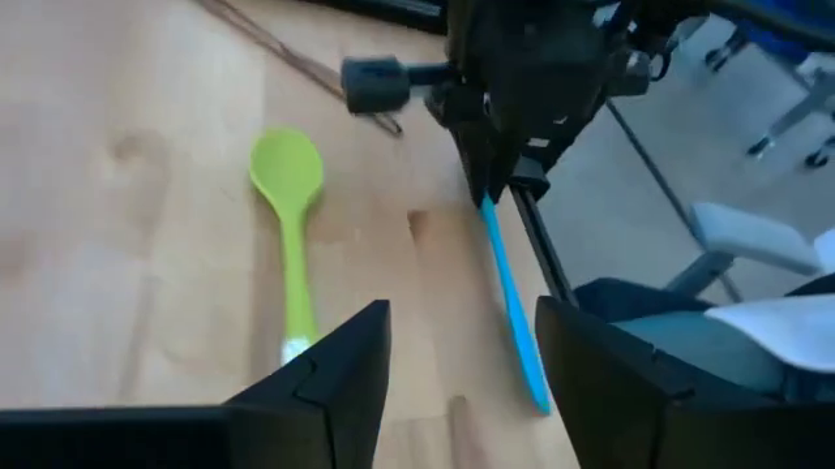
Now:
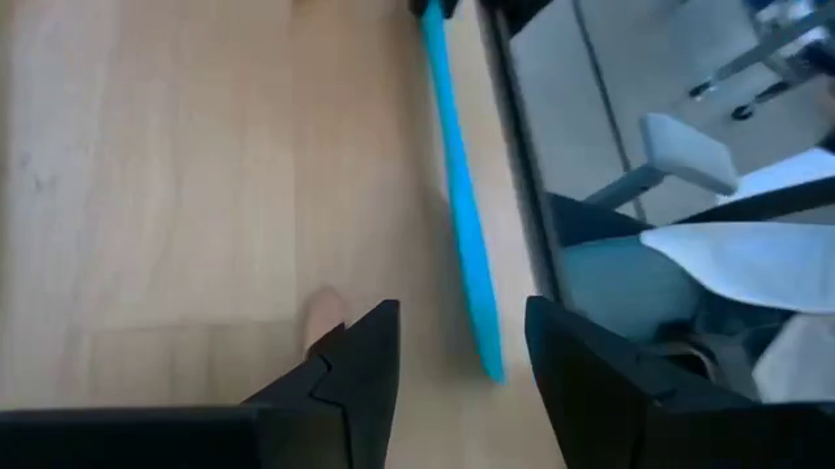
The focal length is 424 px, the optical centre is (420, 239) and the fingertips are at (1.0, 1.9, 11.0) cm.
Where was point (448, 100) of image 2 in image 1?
[499, 249]
